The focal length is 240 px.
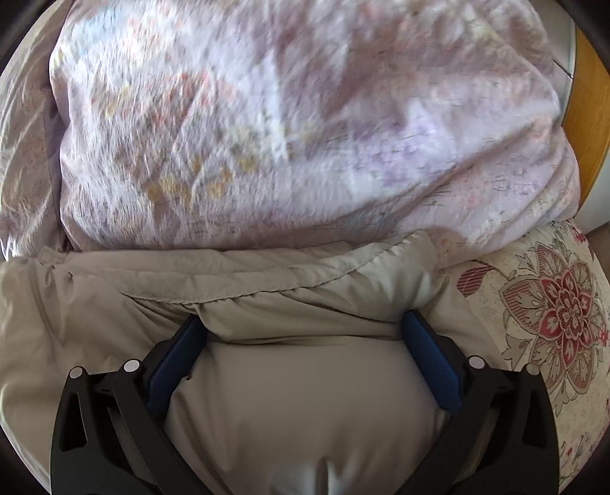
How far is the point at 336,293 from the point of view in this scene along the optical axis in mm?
91

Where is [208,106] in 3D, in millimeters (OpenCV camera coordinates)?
(-35, -51, 69)

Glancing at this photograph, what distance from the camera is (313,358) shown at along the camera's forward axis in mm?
92

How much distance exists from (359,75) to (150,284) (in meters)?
0.125

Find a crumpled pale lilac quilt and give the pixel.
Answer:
(305, 133)

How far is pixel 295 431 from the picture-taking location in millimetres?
66

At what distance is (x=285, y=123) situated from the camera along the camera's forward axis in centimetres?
7.7

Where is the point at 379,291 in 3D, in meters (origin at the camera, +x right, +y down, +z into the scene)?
(0.031, 0.018, 0.092)

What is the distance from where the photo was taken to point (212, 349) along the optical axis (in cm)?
9.3

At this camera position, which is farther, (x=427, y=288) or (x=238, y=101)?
(x=427, y=288)

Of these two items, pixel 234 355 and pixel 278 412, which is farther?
pixel 234 355

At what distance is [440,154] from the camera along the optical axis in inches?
3.11

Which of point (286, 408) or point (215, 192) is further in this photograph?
point (215, 192)

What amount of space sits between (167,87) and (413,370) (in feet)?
0.499

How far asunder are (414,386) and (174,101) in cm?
14.8

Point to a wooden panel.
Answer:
(586,114)

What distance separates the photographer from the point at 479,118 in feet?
0.221

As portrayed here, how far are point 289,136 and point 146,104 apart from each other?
0.063 meters

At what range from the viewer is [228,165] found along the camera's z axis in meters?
0.087
